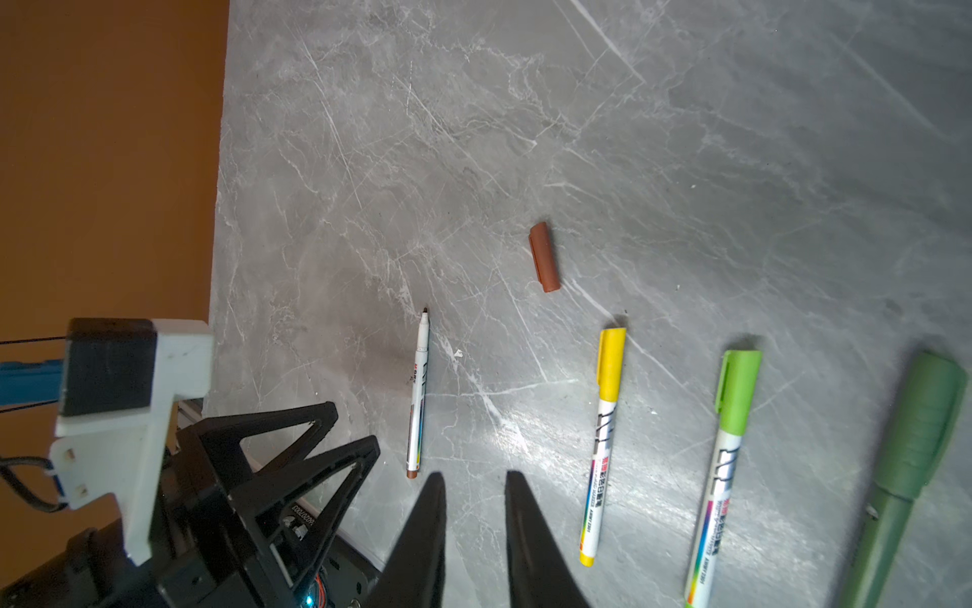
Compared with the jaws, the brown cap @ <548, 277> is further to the right in the image.
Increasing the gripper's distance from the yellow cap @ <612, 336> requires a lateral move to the left.
